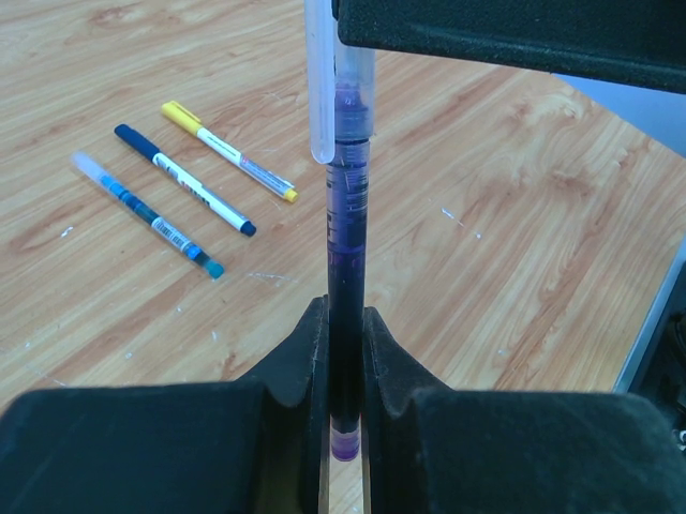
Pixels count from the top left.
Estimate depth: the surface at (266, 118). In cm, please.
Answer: Depth: 37.6 cm.
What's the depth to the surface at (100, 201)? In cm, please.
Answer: About 30.0 cm.
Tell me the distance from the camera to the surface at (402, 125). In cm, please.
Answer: Depth: 40.7 cm.
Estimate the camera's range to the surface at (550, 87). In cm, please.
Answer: 49.5 cm from the camera.
